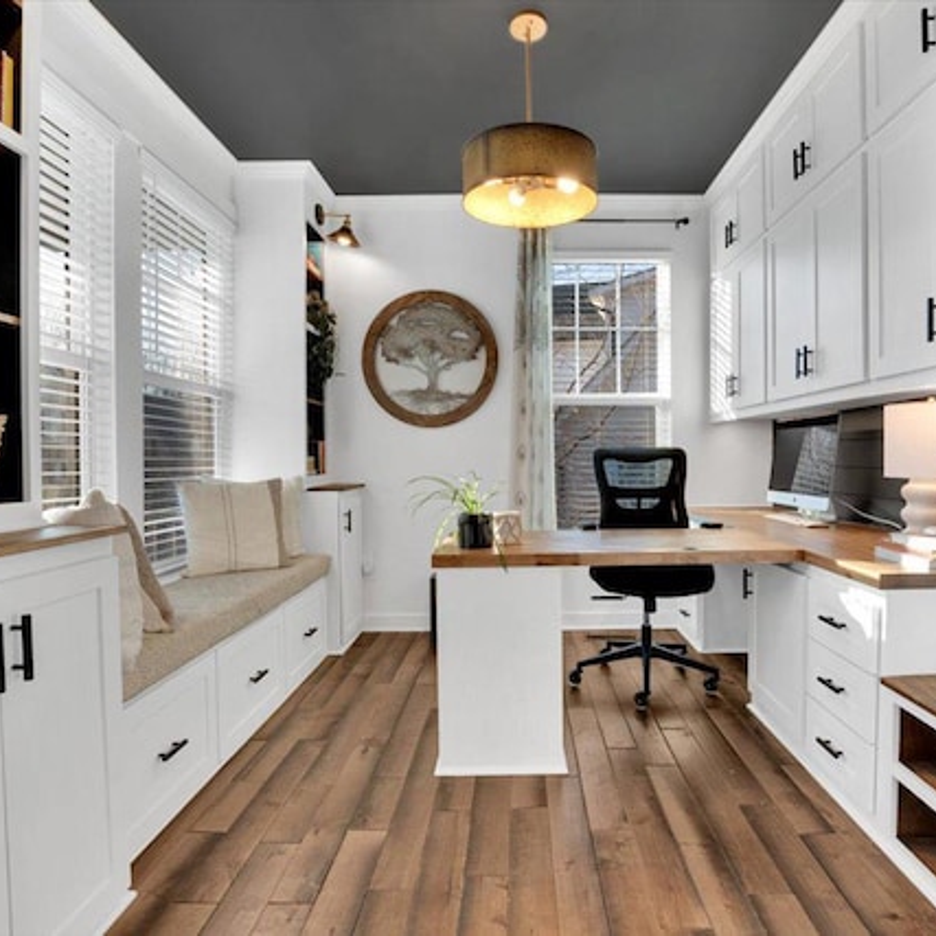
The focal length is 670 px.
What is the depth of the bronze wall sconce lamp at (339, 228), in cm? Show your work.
Opposite edges: (315, 206), (359, 247)
True span ~ 35.5 cm
Span in the image = sqrt((359 - 315)**2 + (247 - 206)**2) = 60 px
Distance = focal length * true span / span in the image = 670 * 35.5 / 60 = 396.4 cm
